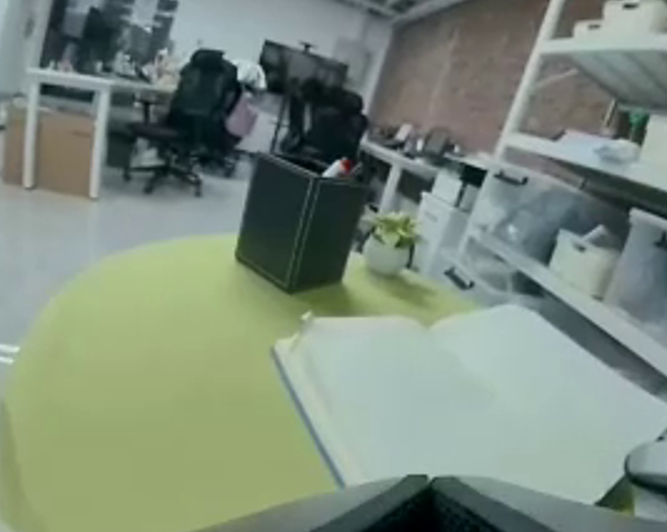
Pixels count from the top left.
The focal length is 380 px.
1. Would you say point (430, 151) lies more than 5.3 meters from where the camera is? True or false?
False
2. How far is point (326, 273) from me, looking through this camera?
0.40 meters
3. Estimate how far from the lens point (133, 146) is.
3.19 meters
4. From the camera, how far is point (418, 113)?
3.73 meters
